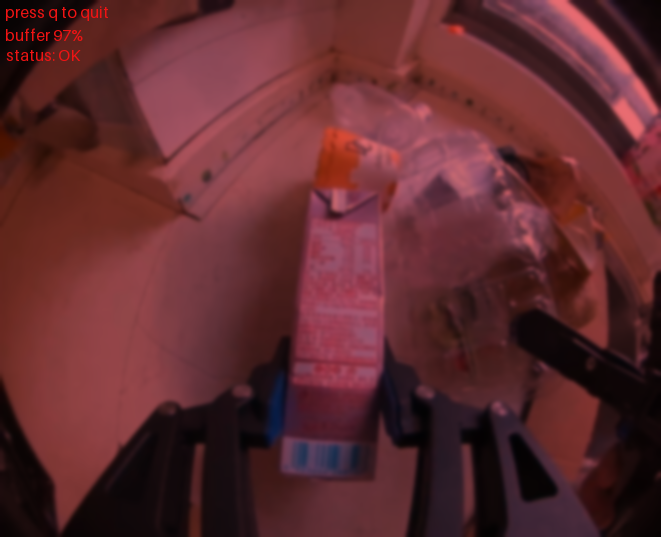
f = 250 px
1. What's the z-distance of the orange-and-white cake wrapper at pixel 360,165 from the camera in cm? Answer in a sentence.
The distance between the lens and the orange-and-white cake wrapper at pixel 360,165 is 13.3 cm.
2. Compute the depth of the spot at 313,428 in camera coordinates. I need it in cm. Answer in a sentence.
The picture puts the spot at 313,428 at a depth of 8.2 cm.
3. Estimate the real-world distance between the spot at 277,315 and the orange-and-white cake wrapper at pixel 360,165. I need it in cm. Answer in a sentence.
A straight line from the spot at 277,315 to the orange-and-white cake wrapper at pixel 360,165 would be 10.0 cm long.
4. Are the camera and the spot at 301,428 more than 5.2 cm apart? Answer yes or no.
Yes
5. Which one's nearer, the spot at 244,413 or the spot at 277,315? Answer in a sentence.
Out of the spot at 244,413 and the spot at 277,315, closest to the camera is the spot at 244,413.
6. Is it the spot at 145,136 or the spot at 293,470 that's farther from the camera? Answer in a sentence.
Checking the spot at 145,136 against the spot at 293,470, the farther from the camera turns out to be the spot at 145,136.
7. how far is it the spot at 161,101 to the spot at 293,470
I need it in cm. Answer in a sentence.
A straight line from the spot at 161,101 to the spot at 293,470 would be 20.7 cm long.
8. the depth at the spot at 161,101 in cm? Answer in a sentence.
Relative to the camera, the spot at 161,101 sits at a depth of 10.4 cm.
